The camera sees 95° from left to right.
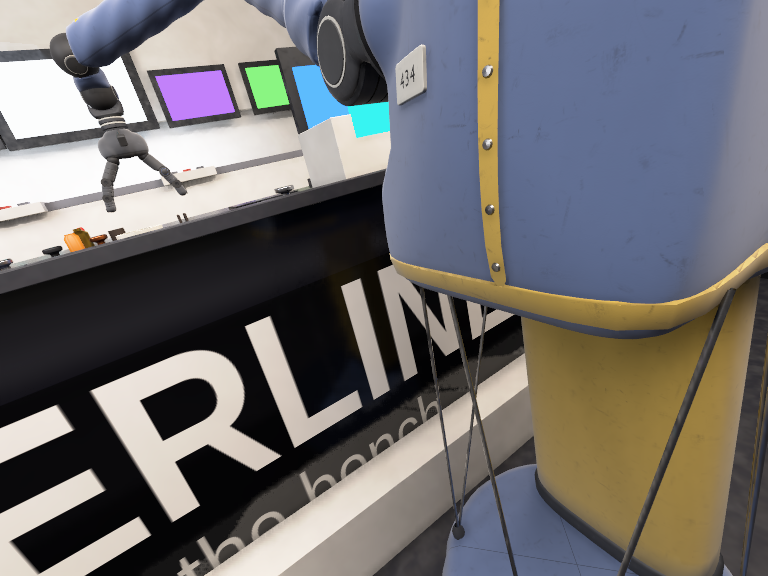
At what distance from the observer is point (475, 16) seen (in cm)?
28.5

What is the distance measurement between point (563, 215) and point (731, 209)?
0.100 meters

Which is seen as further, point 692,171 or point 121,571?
point 121,571

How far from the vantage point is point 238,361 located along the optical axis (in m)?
0.766

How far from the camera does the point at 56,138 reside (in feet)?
8.820

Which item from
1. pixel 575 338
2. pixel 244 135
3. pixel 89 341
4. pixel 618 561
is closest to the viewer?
pixel 575 338

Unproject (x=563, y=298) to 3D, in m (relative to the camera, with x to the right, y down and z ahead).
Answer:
(0.147, 0.009, 0.289)

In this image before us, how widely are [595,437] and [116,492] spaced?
0.905 m

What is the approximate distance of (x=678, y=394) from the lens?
48.5 cm

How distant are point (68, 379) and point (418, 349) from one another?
0.775m

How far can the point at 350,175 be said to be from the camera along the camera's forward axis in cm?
96.2

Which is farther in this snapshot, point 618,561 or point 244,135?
point 244,135

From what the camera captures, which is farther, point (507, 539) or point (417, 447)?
point (417, 447)

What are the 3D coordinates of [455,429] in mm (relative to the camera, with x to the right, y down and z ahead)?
(213, 421, 1052)

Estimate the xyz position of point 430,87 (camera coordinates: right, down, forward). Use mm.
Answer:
(44, -191, 337)

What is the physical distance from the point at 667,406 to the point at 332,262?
0.665 m

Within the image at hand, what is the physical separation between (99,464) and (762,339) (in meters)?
2.190

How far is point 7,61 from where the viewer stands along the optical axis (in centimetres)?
248.6

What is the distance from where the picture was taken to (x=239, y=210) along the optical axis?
2.227 feet

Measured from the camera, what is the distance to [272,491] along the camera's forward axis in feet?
2.849

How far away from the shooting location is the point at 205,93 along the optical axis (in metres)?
3.131

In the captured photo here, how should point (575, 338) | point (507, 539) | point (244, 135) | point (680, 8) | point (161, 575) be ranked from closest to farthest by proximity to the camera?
point (680, 8) → point (507, 539) → point (575, 338) → point (161, 575) → point (244, 135)

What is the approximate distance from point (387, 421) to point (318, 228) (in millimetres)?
588
